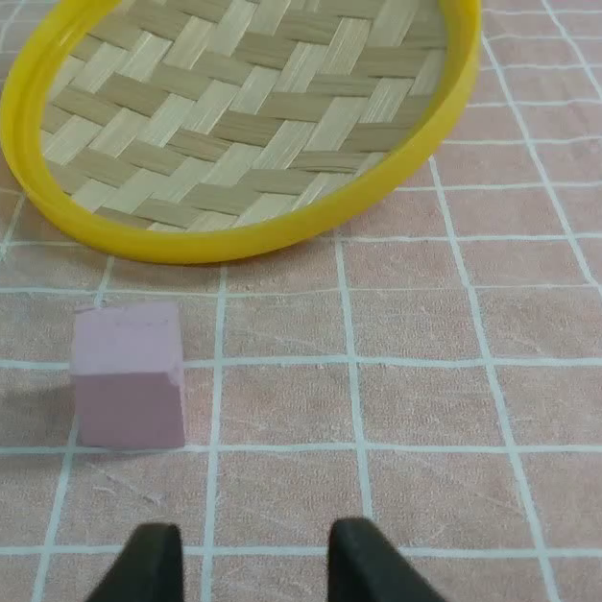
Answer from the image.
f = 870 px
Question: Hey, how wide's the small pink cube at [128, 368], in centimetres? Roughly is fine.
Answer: Around 3 cm across.

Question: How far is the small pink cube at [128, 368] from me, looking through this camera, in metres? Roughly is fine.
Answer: Approximately 0.27 m.

